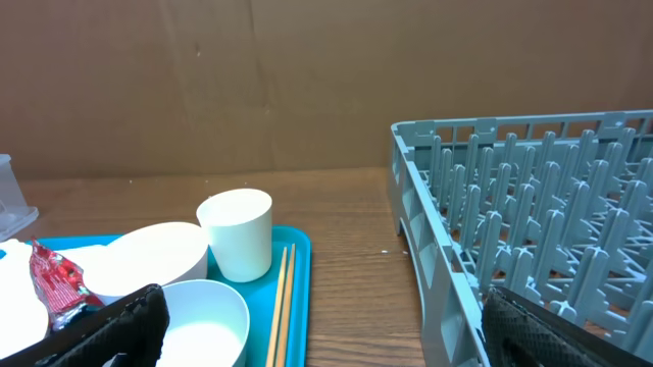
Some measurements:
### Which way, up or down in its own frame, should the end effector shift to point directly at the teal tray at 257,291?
down

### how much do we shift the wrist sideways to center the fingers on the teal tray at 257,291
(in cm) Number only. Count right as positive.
-7.2

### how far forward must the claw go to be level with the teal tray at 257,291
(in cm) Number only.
20.1

